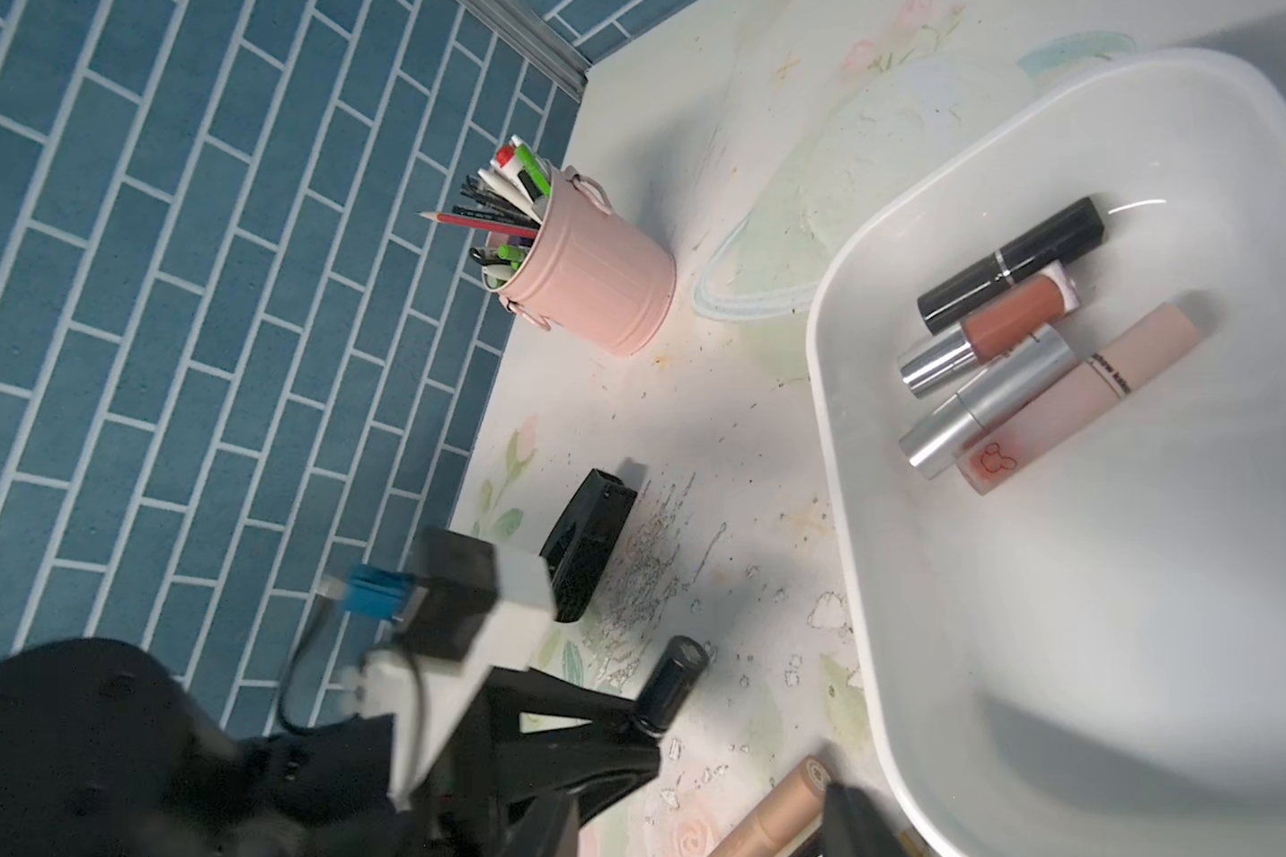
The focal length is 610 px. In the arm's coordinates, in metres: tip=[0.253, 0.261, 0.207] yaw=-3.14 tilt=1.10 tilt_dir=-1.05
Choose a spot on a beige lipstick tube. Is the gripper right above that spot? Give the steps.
Beige lipstick tube: at (792, 806)
Going straight down, the gripper lands at: (1064, 788)
Gap right in the picture ≈ -0.110 m
Gap up in the picture ≈ -0.010 m
Picture right, in the arm's axes = (cos(yaw), sin(yaw)) = (cos(-3.14), sin(-3.14)) = (-1.000, -0.002)
Picture up, in the arm's axes = (-sin(yaw), cos(yaw)) = (0.002, -1.000)
Move = gap right * picture right + gap up * picture up = -0.110 * (-1.000, -0.002) + (-0.010) * (0.002, -1.000) = (0.110, 0.010) m
Target = tip + move = (0.253, 0.261) + (0.110, 0.010) = (0.363, 0.271) m
Length of the move = sqrt(0.110^2 + 0.010^2) = 0.110 m
Lined up (within 0.02 m)? 0.110 >= 0.02, so no
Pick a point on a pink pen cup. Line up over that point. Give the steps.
Pink pen cup: at (594, 282)
Going straight down, the gripper lands at: (1064, 788)
Gap right in the picture ≈ -0.218 m
Gap up in the picture ≈ 0.301 m
Picture right, in the arm's axes = (cos(yaw), sin(yaw)) = (cos(-3.14), sin(-3.14)) = (-1.000, -0.002)
Picture up, in the arm's axes = (-sin(yaw), cos(yaw)) = (0.002, -1.000)
Move = gap right * picture right + gap up * picture up = -0.218 * (-1.000, -0.002) + 0.301 * (0.002, -1.000) = (0.219, -0.301) m
Target = tip + move = (0.253, 0.261) + (0.219, -0.301) = (0.472, -0.040) m
Length of the move = sqrt(0.219^2 + (-0.301)^2) = 0.372 m
Already lined up (within 0.02 m)? 0.372 >= 0.02, so no
